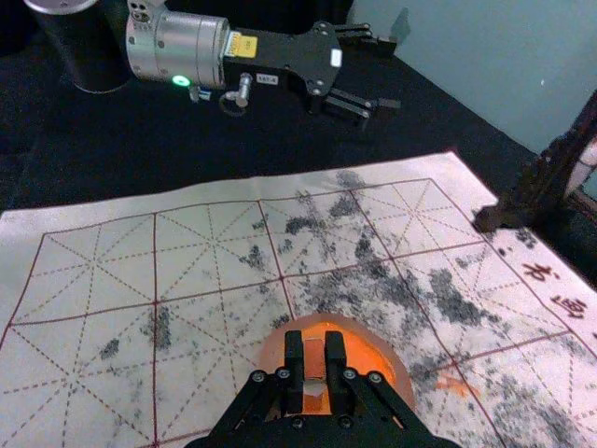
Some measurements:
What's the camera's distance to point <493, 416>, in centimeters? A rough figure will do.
23

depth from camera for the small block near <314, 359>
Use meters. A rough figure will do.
0.16

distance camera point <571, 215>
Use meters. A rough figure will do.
0.37

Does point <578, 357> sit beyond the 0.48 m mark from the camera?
No

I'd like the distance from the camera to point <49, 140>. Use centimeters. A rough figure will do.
44

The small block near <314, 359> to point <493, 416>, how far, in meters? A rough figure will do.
0.15

